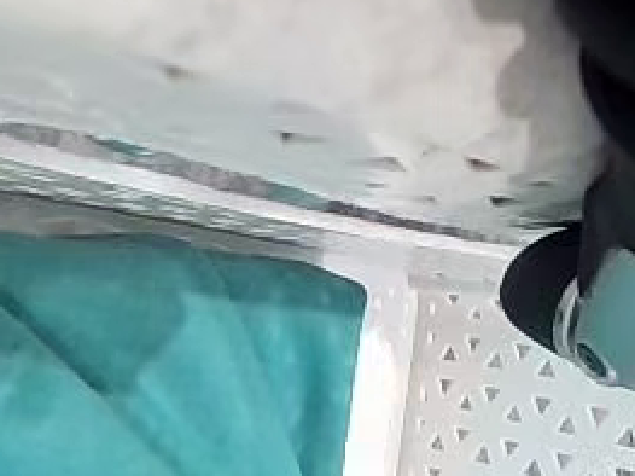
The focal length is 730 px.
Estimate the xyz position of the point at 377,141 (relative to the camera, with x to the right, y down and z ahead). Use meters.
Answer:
(0.006, -0.009, 0.071)

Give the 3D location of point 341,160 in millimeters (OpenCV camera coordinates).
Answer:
(3, -8, 80)

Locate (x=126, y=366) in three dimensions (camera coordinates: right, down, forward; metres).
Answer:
(-0.036, 0.024, 0.150)

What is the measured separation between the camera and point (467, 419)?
239 millimetres

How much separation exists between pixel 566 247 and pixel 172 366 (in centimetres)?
8.9

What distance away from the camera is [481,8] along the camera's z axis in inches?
2.24

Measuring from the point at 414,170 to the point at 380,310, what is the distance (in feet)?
0.537

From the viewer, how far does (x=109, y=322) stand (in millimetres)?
150

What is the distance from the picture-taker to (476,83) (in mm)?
63

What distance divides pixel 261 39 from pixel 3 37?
19 millimetres

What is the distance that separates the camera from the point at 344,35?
2.24 inches

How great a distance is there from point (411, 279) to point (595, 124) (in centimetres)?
18.5

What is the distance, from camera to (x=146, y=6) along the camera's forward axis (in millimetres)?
54

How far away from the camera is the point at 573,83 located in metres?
0.066

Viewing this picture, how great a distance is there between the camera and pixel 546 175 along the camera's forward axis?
3.08 inches

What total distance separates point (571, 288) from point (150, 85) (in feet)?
0.200

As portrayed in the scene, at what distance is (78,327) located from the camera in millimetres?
146
